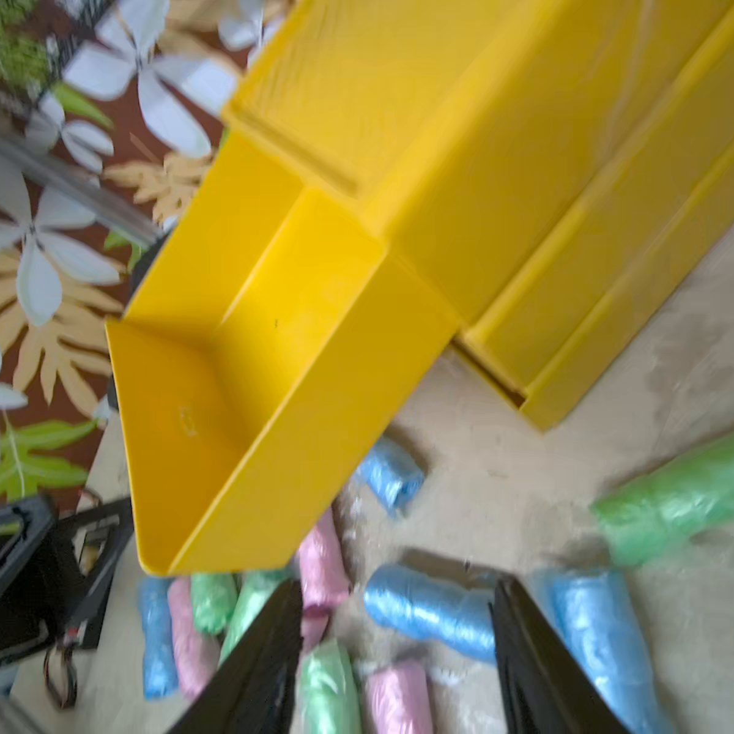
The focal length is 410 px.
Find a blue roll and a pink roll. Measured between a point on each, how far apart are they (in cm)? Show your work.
Blue roll: at (419, 605), depth: about 26.9 cm
Pink roll: at (394, 686), depth: about 26.2 cm
Difference across the image: about 4.8 cm
Depth difference = 26.9 - 26.2 = 0.7 cm
Total distance = sqrt(difference across the image^2 + depth difference^2) = sqrt(4.8^2 + 0.7^2) = 4.9 cm
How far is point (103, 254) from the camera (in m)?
0.777
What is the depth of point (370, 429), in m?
0.176
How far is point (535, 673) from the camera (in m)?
0.068
